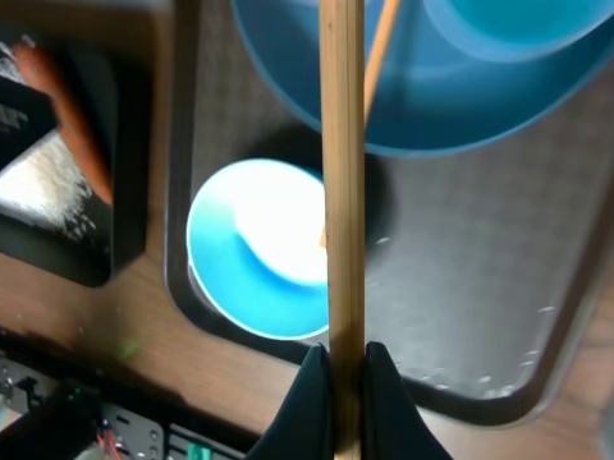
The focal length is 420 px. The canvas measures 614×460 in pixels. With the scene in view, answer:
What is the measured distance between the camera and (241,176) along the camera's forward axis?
263 mm

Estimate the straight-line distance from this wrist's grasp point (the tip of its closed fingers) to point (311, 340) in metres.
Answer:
0.239

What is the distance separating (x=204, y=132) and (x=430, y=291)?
0.650ft

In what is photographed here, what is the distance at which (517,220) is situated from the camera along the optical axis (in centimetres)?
24.6

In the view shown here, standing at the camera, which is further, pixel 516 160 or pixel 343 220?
pixel 516 160

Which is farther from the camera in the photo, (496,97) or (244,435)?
(244,435)

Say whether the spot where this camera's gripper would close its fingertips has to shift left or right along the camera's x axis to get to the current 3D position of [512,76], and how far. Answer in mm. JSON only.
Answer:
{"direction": "right", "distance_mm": 104}

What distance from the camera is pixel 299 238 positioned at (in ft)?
0.994

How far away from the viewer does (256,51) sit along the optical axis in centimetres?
22.7

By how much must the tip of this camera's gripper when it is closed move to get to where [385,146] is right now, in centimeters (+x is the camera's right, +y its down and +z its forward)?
(3.5, -7.9, 12.3)

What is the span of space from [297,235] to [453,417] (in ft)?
0.565

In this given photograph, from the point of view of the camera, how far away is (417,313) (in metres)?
0.288

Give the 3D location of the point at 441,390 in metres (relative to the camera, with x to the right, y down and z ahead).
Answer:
(0.100, 0.118, 0.299)

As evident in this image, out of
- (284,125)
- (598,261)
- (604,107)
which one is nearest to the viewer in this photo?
(604,107)

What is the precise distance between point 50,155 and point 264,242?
205mm

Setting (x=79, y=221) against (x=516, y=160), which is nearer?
(x=516, y=160)

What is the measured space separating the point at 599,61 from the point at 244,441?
15.51 inches

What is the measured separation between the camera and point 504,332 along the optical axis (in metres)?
0.269

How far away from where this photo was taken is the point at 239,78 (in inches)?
11.24

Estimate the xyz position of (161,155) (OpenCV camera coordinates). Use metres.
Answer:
(-0.111, -0.058, 0.328)

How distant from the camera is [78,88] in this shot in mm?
337

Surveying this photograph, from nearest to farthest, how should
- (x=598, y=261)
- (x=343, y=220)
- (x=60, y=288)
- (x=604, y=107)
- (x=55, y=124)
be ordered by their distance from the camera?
(x=343, y=220) < (x=55, y=124) < (x=604, y=107) < (x=598, y=261) < (x=60, y=288)

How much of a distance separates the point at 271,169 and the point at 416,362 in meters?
0.175

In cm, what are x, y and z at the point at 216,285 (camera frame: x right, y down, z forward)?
(-6.2, 3.9, 29.5)

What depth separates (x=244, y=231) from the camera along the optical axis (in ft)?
1.040

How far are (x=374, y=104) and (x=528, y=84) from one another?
8.5cm

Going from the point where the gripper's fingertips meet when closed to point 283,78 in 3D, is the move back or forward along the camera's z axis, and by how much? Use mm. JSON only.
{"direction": "forward", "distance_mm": 136}
